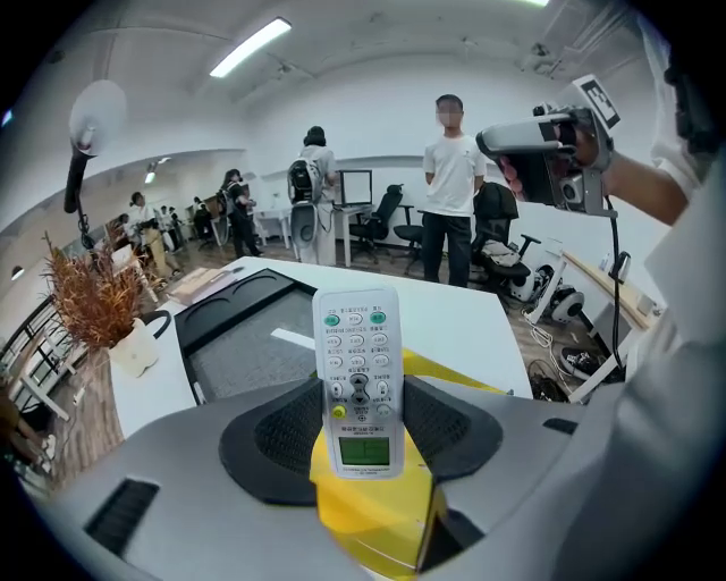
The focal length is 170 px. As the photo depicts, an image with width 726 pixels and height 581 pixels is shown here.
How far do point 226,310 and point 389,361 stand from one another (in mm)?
254

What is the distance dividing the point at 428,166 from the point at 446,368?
5.051 feet

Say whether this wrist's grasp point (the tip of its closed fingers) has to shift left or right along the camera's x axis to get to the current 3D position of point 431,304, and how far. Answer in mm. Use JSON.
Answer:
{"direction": "right", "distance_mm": 137}

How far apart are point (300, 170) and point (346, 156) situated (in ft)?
4.839

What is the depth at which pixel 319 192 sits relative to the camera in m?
1.480

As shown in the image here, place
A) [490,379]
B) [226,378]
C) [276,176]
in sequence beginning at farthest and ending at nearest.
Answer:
1. [276,176]
2. [490,379]
3. [226,378]

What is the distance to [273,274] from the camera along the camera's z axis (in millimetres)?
308

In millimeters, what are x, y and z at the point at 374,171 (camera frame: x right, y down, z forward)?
(203, -1889, 2345)

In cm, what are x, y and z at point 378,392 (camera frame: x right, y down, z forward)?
(0.9, 5.6, 8.8)

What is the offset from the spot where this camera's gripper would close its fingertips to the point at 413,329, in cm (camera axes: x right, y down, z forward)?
(8.2, 1.1, 17.7)

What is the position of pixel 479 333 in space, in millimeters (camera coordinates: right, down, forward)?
(209, 72, 267)

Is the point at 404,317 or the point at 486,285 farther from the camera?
the point at 486,285

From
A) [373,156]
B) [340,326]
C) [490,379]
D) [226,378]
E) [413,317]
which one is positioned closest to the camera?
[340,326]

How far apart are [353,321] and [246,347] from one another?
170 mm

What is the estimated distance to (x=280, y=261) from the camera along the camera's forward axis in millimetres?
573

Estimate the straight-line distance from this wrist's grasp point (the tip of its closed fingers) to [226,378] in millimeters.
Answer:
163

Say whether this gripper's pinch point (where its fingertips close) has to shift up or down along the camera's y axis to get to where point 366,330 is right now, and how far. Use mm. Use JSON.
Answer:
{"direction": "up", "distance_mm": 33}

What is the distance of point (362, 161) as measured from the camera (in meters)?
2.305

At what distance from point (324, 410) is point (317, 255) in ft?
6.393

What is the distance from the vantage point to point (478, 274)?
1.882 metres

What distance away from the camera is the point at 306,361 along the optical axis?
17.1cm

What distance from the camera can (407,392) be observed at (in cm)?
8.7

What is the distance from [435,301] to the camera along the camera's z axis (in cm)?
35.0

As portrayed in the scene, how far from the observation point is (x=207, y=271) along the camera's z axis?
46.6 cm

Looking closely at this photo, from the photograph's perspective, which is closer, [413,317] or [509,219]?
[413,317]

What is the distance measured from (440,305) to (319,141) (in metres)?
1.871

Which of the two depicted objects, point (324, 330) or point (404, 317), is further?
point (404, 317)
